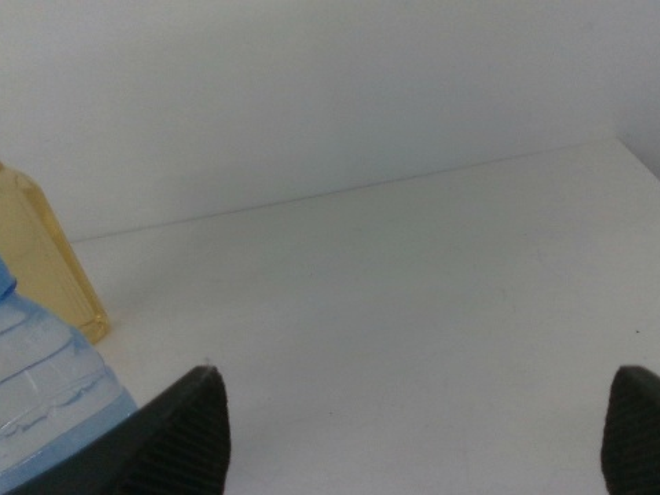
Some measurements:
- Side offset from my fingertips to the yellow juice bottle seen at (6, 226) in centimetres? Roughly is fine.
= left by 26
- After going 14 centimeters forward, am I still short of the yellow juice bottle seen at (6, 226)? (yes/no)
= Yes.
